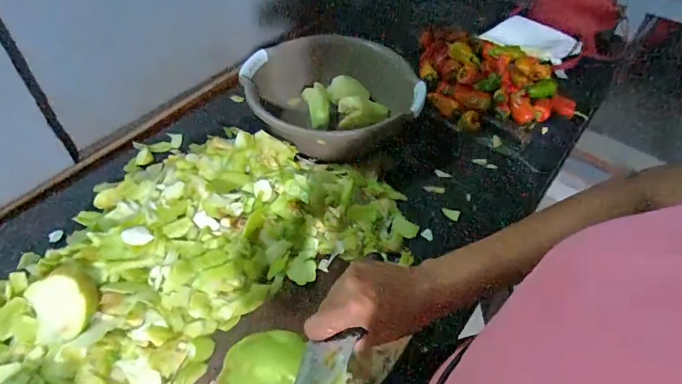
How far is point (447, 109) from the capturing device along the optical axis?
0.991 metres

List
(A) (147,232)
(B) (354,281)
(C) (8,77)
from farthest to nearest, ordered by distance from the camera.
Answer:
1. (C) (8,77)
2. (A) (147,232)
3. (B) (354,281)

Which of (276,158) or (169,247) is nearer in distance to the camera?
(169,247)

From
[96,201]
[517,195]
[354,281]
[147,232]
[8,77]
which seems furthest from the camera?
[8,77]

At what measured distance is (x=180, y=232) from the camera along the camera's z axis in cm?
68.3

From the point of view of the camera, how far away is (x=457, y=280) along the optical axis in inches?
15.97

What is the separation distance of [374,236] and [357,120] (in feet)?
1.037

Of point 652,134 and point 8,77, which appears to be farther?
point 8,77

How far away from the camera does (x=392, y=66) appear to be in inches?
40.37

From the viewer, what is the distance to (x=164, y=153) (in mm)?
918

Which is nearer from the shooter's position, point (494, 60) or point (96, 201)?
point (96, 201)

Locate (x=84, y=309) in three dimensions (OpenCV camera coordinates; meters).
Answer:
(-0.359, 0.164, 0.591)

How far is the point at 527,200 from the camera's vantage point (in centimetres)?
88.3

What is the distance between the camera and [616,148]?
41.39 inches

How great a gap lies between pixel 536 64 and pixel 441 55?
0.824 feet

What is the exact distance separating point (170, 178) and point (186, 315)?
0.254 meters

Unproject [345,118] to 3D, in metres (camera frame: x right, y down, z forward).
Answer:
(0.011, -0.170, 0.972)

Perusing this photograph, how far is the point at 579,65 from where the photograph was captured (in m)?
1.127

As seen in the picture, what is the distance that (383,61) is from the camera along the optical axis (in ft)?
3.353

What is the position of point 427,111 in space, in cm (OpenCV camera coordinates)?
(19.9, -18.4, 96.9)

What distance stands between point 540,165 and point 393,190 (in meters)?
0.356

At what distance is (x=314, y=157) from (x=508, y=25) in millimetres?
807

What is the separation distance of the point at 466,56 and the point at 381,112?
305mm
